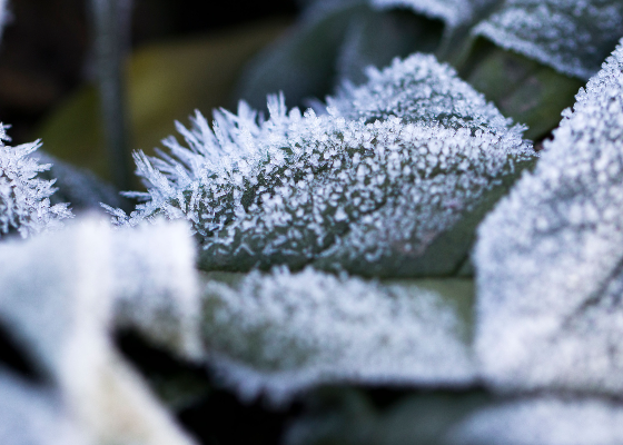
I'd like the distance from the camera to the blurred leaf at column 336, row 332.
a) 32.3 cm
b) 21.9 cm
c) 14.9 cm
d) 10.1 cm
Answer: d) 10.1 cm
